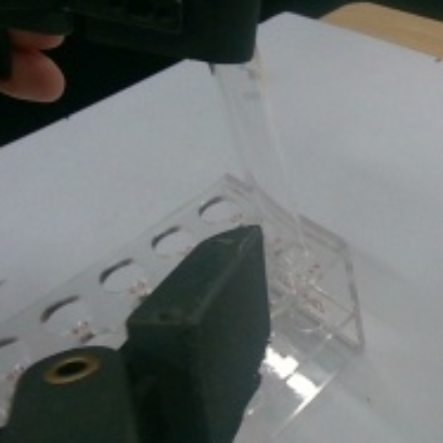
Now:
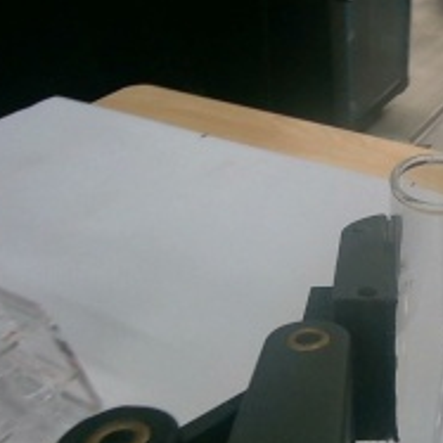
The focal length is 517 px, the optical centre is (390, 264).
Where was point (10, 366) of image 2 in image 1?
[311, 301]
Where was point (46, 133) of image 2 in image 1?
[281, 49]
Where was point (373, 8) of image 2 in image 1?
out of view
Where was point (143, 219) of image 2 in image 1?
[385, 147]
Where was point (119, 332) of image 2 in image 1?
[374, 270]
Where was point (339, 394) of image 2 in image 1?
on the gripper
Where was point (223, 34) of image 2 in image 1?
out of view
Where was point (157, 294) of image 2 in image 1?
[408, 233]
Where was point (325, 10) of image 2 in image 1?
out of view
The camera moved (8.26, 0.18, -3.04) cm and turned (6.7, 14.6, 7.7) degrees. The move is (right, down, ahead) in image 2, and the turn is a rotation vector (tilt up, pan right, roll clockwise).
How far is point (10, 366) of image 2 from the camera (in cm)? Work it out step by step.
Same point in image 1: (311, 301)
Lens distortion: too large to triangulate
Estimated depth: about 21.3 cm
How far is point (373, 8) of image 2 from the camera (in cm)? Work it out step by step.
Same point in image 1: out of view, so can't triangulate
Estimated depth: about 164.2 cm
